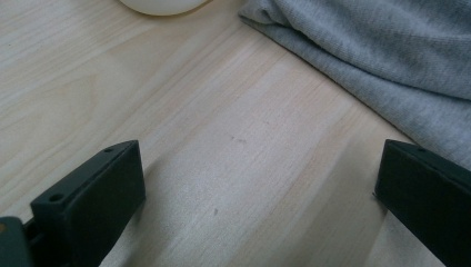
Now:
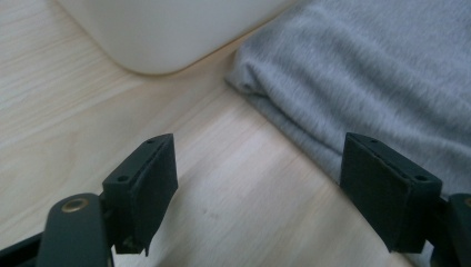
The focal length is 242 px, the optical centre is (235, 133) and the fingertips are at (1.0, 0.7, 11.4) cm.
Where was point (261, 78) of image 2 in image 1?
[279, 1]
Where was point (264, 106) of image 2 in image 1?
[283, 35]
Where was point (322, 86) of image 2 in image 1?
[345, 2]
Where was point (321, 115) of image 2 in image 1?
[345, 34]
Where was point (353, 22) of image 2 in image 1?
out of view
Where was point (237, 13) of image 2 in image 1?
out of view
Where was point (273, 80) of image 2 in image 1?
[292, 3]
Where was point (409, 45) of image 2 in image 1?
out of view
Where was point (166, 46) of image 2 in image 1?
out of view
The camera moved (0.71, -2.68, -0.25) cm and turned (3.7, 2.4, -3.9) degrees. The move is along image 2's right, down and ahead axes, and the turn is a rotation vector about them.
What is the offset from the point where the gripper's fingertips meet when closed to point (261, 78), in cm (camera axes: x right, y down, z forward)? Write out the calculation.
Match in image 1: (279, 1)
Lens distortion: small
With the camera's turn undone = (279, 1) rotated by (-3.7, -2.4, 3.9) degrees = (275, 24)
Disparity in y = 24 - 78 = -54 px
Pixels from centre = 24 - 133 = -109 px
Depth = (focal length · move down - pixels from centre · move ahead) / disparity = (242 · (-2.68) - (-109) · (-0.25)) / (-54) = (-648.56 - 27.25) / (-54) = -675.81 / (-54) = 12.5 cm
Right of the camera = (x - centre x) · depth / focal length = (261 - 235) · 12.5 / 242 = 1.3 cm
Down from the camera = (y - centre y) · depth / focal length = (78 - 133) · 12.5 / 242 = -2.8 cm
From the fingertips = (right, down, depth) - fingertips = (1.3, -2.8, 12.5) - (1.0, 0.7, 11.4) = (0.3, -3.5, 1.1) cm
Between the fingers? no
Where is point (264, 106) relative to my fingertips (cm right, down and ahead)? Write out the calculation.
Match in image 1: (283, 35)
Lens distortion: small
With the camera's turn undone = (283, 35) rotated by (-3.7, -2.4, 3.9) degrees = (277, 56)
Disparity in y = 56 - 106 = -50 px
Pixels from centre = 56 - 133 = -77 px
Depth = (focal length · move down - pixels from centre · move ahead) / disparity = (242 · (-2.68) - (-77) · (-0.25)) / (-50) = (-648.56 - 19.25) / (-50) = -667.81 / (-50) = 13.4 cm
Right of the camera = (x - centre x) · depth / focal length = (264 - 235) · 13.4 / 242 = 1.6 cm
Down from the camera = (y - centre y) · depth / focal length = (106 - 133) · 13.4 / 242 = -1.5 cm
From the fingertips = (right, down, depth) - fingertips = (1.6, -1.5, 13.4) - (1.0, 0.7, 11.4) = (0.6, -2.2, 2.0) cm
Between the fingers? no
